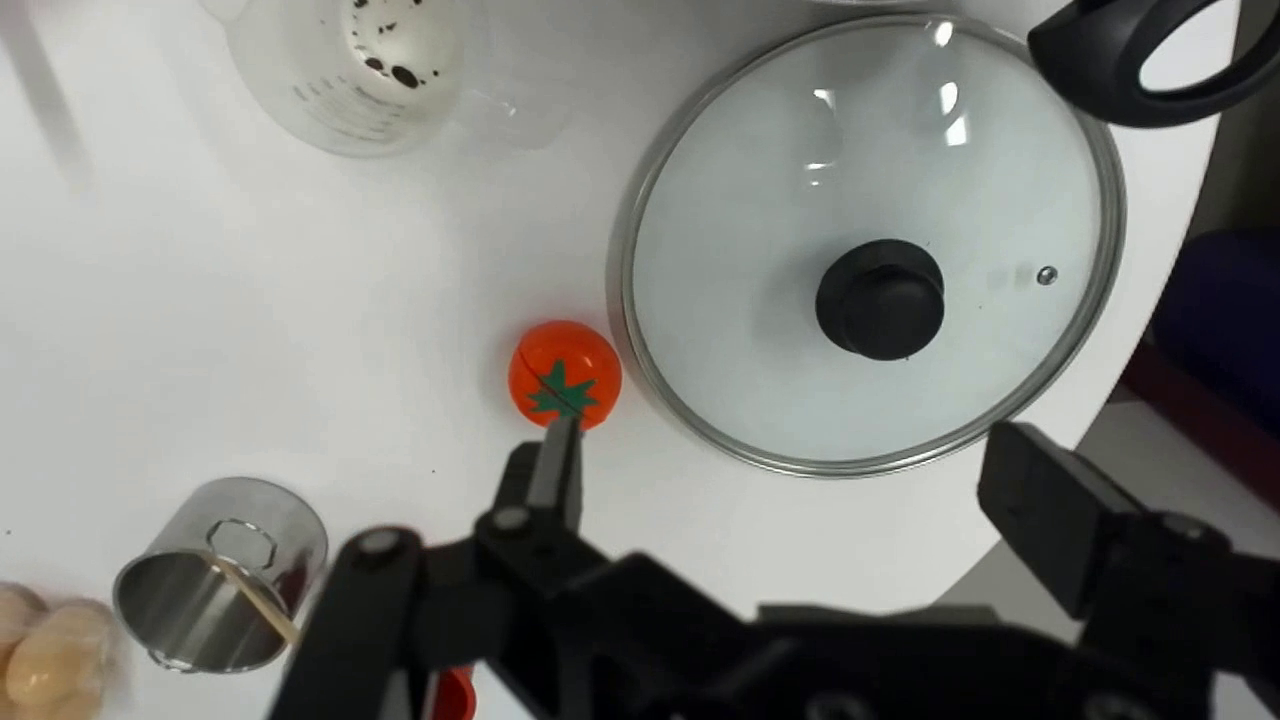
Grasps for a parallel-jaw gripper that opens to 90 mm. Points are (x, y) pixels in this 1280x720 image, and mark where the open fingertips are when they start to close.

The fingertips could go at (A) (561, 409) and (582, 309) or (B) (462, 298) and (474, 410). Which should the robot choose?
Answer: A

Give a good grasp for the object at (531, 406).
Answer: [[538, 299], [597, 428]]

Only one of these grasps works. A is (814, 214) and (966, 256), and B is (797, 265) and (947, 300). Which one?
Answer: B

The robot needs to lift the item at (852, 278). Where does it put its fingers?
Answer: [[803, 336], [944, 236]]

